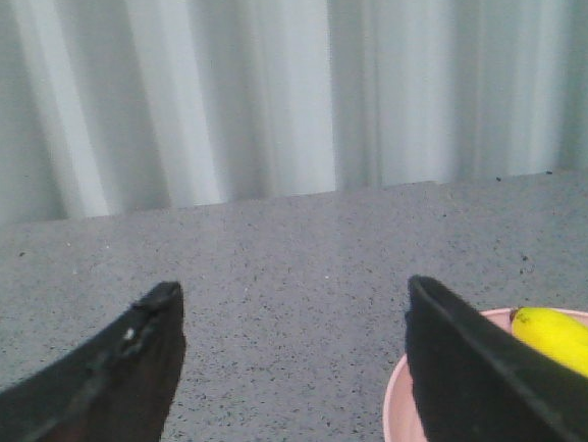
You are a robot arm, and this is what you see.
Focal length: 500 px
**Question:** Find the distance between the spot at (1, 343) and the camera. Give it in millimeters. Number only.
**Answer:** 421

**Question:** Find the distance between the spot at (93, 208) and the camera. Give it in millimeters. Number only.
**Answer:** 636

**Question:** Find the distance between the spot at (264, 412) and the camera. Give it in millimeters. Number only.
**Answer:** 327

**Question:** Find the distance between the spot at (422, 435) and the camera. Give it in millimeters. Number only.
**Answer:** 293

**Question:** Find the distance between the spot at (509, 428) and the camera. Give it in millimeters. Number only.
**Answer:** 69

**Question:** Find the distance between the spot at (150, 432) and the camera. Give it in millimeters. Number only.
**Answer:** 93

